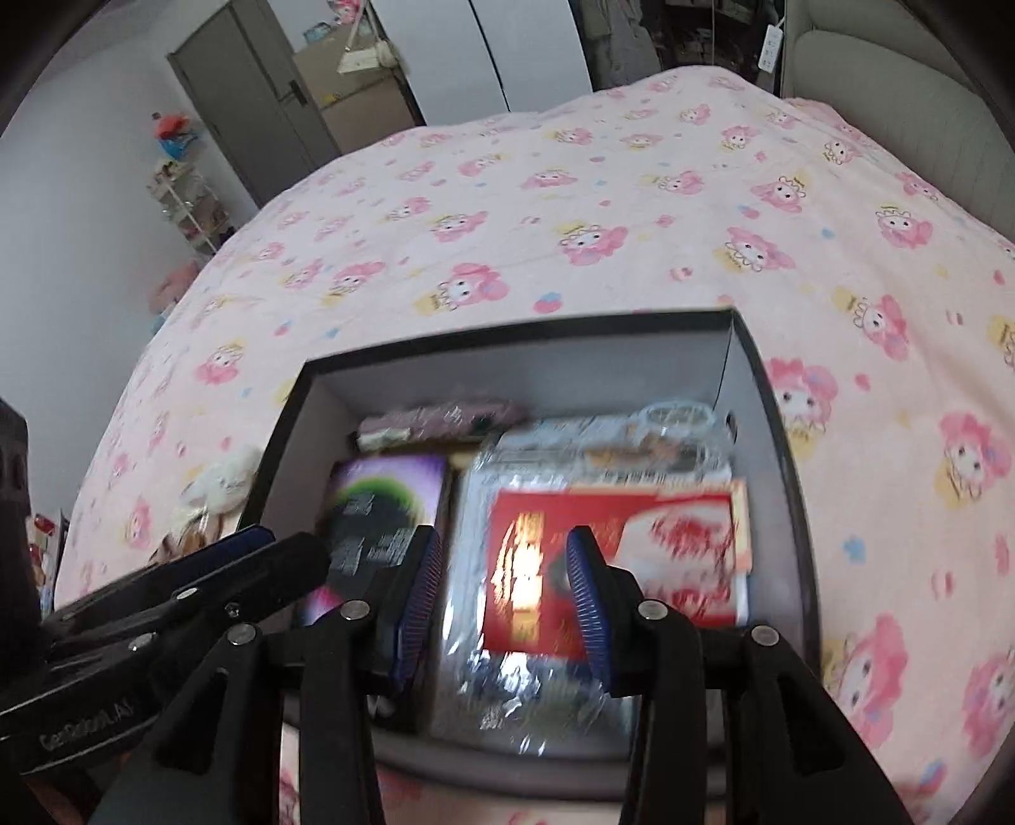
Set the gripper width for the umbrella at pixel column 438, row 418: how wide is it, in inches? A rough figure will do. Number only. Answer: 1
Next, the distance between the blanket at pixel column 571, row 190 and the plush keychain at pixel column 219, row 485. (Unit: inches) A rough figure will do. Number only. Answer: 23
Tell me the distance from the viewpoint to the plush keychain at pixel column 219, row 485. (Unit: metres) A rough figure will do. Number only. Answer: 0.32
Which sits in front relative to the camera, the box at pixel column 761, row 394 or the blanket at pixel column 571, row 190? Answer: box
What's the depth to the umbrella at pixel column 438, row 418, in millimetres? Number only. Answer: 267
